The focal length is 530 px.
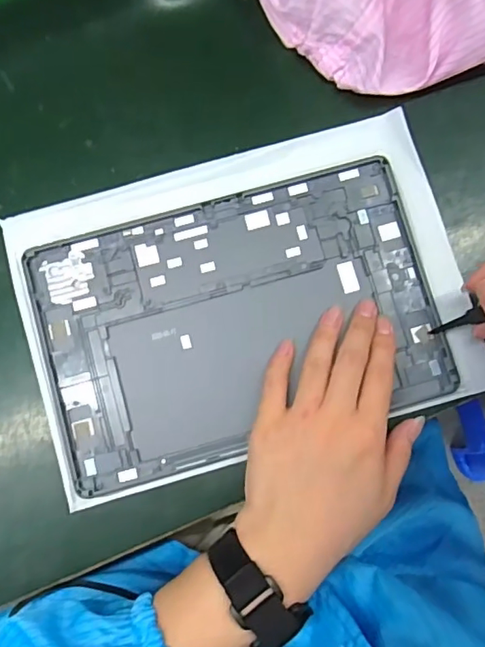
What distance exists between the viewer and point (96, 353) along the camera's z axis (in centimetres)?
35.4

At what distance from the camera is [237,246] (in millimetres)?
363

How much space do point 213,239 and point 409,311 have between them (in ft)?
0.46

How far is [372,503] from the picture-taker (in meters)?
0.30

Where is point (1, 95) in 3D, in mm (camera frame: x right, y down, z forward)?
(-172, -163, 386)

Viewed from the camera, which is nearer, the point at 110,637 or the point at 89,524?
the point at 110,637

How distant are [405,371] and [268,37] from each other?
260 mm

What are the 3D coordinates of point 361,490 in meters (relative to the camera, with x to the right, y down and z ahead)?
(0.068, 0.095, 0.298)

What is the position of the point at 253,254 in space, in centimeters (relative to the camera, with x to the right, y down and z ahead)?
(0.8, -4.7, 36.1)

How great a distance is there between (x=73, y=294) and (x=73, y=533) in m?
0.15

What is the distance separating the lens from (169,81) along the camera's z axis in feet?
1.27

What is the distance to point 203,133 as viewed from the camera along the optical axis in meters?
0.39

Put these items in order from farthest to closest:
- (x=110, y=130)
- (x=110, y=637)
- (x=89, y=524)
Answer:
(x=110, y=130) > (x=89, y=524) > (x=110, y=637)

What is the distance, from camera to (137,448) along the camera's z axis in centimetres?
34.5

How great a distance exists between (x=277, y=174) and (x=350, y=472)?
0.661 ft

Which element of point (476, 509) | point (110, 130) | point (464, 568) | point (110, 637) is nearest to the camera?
point (110, 637)

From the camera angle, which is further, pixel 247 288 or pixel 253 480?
pixel 247 288

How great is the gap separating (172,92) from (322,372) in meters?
0.23

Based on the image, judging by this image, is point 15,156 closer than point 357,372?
No

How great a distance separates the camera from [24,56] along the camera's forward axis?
0.39m

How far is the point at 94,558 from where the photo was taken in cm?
34.0

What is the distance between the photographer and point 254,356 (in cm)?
34.9

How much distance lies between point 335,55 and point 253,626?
363 mm
